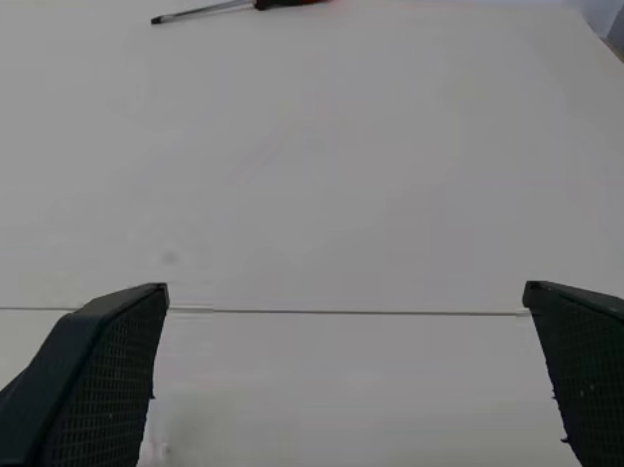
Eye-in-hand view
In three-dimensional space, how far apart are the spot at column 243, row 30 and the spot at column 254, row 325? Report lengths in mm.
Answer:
Somewhere around 327 mm.
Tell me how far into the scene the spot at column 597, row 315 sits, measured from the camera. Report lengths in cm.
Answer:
Depth: 8.1 cm.
